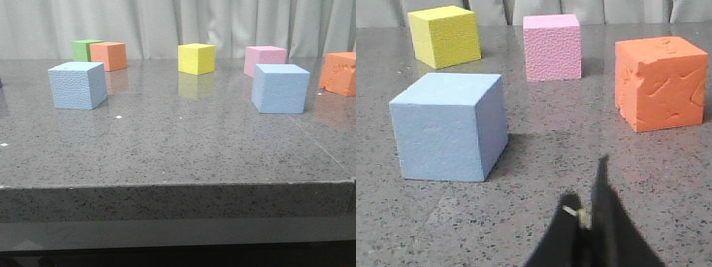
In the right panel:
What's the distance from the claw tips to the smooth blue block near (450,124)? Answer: I estimate 8.7 in.
